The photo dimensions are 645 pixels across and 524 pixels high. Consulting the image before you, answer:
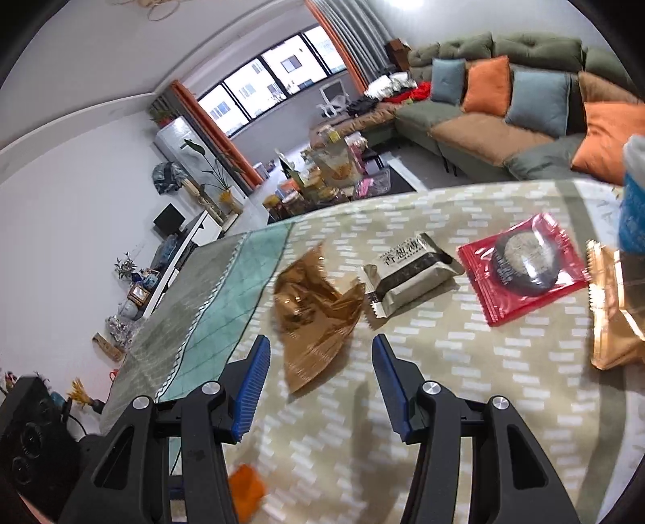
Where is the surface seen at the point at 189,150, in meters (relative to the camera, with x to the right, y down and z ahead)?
(-1.752, -1.719, 2.683)

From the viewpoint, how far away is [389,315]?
0.496 feet

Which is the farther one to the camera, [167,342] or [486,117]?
[486,117]

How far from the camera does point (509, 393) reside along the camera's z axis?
0.083 meters

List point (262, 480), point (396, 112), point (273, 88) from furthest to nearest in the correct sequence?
point (273, 88) → point (396, 112) → point (262, 480)

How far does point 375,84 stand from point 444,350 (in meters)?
3.006

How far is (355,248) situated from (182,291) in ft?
0.957

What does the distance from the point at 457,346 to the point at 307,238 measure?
0.575ft

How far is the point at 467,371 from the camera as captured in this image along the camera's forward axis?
0.104 m

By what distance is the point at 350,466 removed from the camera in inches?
3.97

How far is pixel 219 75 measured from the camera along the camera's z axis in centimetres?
291.6

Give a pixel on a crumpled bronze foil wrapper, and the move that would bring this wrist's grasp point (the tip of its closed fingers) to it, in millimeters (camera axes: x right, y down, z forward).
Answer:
(314,319), offset (-4, -7, 44)

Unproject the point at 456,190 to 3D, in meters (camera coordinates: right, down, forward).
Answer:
(0.117, -0.074, 0.178)

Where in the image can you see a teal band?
(231, 296)

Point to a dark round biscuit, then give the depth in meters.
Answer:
[524,268], 0.112 meters

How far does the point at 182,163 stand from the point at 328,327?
3490 mm

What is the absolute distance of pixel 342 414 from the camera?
0.411ft

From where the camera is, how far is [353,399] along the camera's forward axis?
0.128 m

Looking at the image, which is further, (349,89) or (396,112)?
(349,89)

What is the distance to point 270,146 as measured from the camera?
403.5cm
